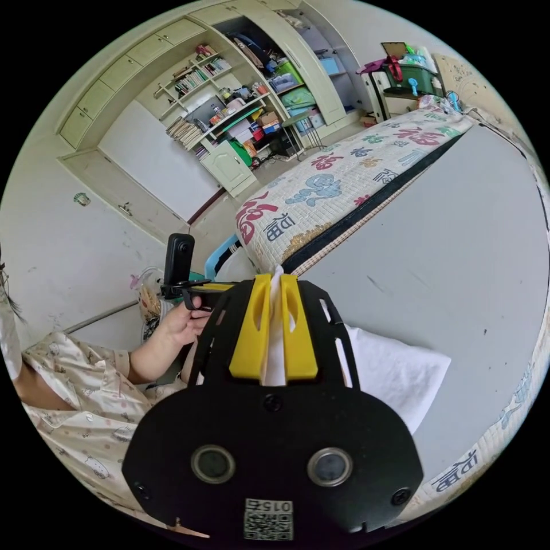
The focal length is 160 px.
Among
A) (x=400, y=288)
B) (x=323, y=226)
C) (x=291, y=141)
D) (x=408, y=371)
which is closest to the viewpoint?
(x=408, y=371)

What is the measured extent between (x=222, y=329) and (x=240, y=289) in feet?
0.104

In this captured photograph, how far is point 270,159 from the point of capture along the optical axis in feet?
6.065

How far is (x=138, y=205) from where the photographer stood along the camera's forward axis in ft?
4.677

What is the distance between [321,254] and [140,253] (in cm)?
162.8

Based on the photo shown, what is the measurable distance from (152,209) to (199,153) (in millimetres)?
956

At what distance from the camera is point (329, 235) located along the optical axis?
25.2 cm

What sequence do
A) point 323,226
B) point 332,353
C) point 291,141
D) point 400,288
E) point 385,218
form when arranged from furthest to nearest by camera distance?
point 291,141 → point 323,226 → point 385,218 → point 400,288 → point 332,353

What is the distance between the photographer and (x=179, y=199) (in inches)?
78.70

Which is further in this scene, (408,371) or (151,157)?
(151,157)

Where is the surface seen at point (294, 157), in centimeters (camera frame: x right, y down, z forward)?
(20.8, -133.7, 148.1)

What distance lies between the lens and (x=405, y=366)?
0.393 ft

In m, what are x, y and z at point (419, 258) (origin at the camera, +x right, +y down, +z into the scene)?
(0.181, -0.028, 0.156)

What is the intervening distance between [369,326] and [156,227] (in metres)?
2.208

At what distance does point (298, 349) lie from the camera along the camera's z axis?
68 mm

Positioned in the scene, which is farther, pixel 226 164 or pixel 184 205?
pixel 184 205

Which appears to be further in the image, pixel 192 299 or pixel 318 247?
pixel 318 247

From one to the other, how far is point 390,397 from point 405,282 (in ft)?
0.420

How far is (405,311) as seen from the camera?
0.145m

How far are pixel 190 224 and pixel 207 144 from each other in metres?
1.330

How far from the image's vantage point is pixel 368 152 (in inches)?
12.63

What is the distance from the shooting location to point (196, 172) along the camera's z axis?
1.814 meters

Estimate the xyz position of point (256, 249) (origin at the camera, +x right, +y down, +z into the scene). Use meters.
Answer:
(-0.041, -0.066, 0.340)
